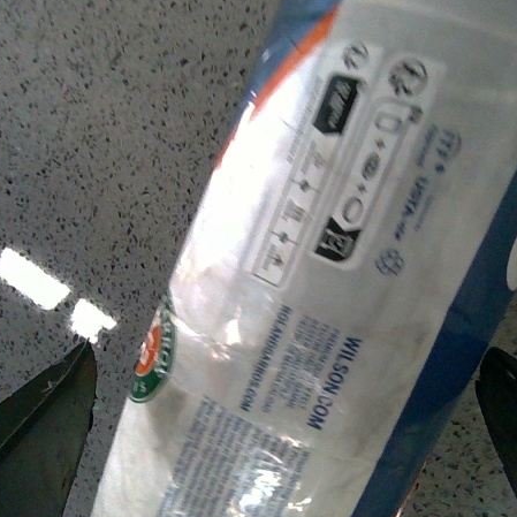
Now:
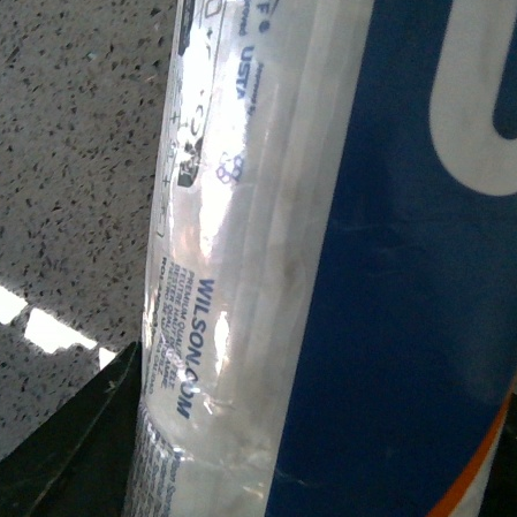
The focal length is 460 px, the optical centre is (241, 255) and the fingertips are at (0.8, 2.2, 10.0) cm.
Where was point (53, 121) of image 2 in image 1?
[147, 117]
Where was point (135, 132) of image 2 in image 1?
[219, 130]
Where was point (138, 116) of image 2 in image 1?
[223, 117]
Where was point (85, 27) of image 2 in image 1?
[181, 37]
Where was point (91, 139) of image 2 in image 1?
[180, 135]
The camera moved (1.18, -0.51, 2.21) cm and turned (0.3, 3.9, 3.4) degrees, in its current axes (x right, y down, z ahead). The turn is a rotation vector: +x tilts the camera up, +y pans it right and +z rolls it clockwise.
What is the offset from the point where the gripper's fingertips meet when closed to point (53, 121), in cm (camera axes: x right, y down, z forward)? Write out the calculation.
In image 1: (147, 117)
Lens distortion: small
Without the rotation = (147, 117) rotated by (-0.3, -3.9, -3.4) degrees = (106, 124)
Parallax in x = 106 - 53 = 53 px
Pixels from centre = 106 - 241 = -135 px
Depth = (focal length * move right - pixels from centre * move ahead) / parallax = (460 * 1.18 - (-135) * 2.21) / 53 = (542.8 - (-298.35)) / 53 = 841.15 / 53 = 15.9 cm
Right of the camera = (x - centre x) * depth / focal length = (53 - 241) * 15.9 / 460 = -6.5 cm
Down from the camera = (y - centre y) * depth / focal length = (121 - 255) * 15.9 / 460 = -4.6 cm
Offset = (right, down, depth) - fingertips = (-6.5, -4.6, 15.9) - (0.8, 2.2, 10.0) = (-7.3, -6.8, 5.9) cm
Is that point where the fingertips would close? no
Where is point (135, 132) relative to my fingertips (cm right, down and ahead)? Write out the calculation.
In image 1: (219, 130)
Lens distortion: small
Without the rotation = (219, 130) rotated by (-0.3, -3.9, -3.4) degrees = (180, 134)
Parallax in x = 180 - 135 = 45 px
Pixels from centre = 180 - 241 = -61 px
Depth = (focal length * move right - pixels from centre * move ahead) / parallax = (460 * 1.18 - (-61) * 2.21) / 45 = (542.8 - (-134.81)) / 45 = 677.61 / 45 = 15.1 cm
Right of the camera = (x - centre x) * depth / focal length = (135 - 241) * 15.1 / 460 = -3.5 cm
Down from the camera = (y - centre y) * depth / focal length = (132 - 255) * 15.1 / 460 = -4.0 cm
Offset = (right, down, depth) - fingertips = (-3.5, -4.0, 15.1) - (0.8, 2.2, 10.0) = (-4.3, -6.2, 5.1) cm
Is that point where the fingertips would close? no
